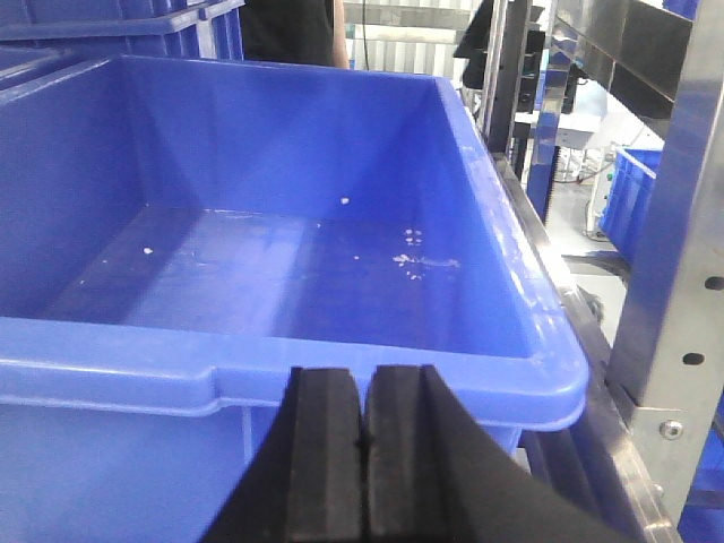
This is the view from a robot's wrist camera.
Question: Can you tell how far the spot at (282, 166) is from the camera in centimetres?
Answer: 62.2

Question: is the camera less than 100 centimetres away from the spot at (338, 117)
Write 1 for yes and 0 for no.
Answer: 1

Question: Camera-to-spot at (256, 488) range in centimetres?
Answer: 7.9

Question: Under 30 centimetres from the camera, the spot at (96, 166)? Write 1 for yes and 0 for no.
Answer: 0

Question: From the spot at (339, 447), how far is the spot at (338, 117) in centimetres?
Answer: 53.9

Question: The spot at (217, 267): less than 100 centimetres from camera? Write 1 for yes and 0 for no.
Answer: 1

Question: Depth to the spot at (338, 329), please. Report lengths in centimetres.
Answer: 46.2

